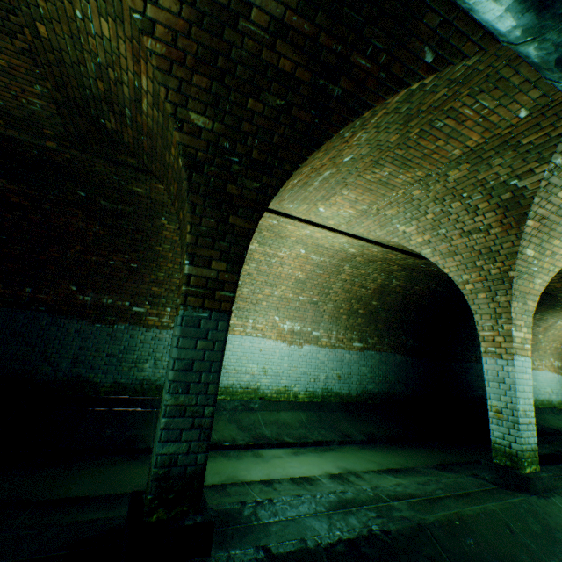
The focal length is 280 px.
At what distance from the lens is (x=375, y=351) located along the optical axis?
31.3ft

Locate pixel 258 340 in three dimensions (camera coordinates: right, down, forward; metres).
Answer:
(-0.63, 1.67, 7.92)

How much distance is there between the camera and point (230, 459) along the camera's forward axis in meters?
5.27

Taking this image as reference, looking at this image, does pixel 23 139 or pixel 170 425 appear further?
pixel 23 139

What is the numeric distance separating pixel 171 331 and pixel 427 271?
7321 mm

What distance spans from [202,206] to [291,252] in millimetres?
4991

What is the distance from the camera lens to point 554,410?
1323 cm

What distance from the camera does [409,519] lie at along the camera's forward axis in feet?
9.73

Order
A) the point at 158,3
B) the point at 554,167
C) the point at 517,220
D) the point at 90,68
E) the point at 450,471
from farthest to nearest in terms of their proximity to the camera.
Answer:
the point at 450,471 > the point at 517,220 > the point at 554,167 > the point at 90,68 > the point at 158,3

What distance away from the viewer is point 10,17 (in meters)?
2.65

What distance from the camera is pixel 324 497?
324 centimetres

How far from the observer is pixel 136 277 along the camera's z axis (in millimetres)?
6762

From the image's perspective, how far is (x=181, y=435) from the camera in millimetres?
2326

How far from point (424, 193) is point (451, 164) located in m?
0.67

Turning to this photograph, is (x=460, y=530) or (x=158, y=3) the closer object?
(x=158, y=3)

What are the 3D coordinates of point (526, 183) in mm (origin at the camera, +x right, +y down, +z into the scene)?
(3258, -1300, 3730)

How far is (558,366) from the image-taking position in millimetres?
14141

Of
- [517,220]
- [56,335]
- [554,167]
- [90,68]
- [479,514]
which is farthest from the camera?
[56,335]

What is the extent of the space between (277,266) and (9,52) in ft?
19.3

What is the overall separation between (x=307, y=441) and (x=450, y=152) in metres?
6.28

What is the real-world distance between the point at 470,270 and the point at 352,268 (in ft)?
11.7

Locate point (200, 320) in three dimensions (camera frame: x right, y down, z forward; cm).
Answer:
(-72, 35, 254)

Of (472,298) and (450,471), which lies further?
(450,471)
